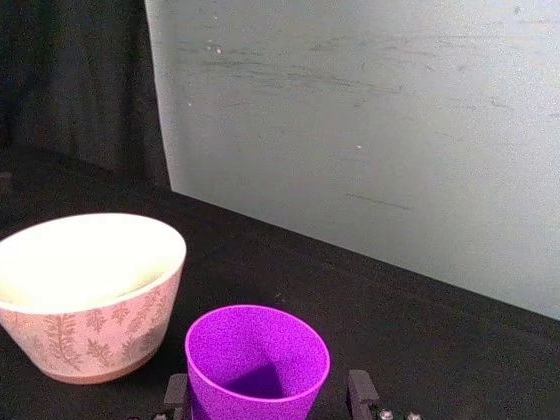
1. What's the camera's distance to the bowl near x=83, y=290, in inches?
The bowl near x=83, y=290 sits about 12.9 in away.
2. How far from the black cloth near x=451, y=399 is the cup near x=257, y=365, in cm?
Close to 19.2 cm.
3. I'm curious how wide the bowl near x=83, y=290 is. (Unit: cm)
13.1 cm, roughly.
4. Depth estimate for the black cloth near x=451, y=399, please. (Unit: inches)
Approximately 11.0 in.
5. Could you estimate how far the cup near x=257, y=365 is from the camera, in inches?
The cup near x=257, y=365 sits about 6.6 in away.
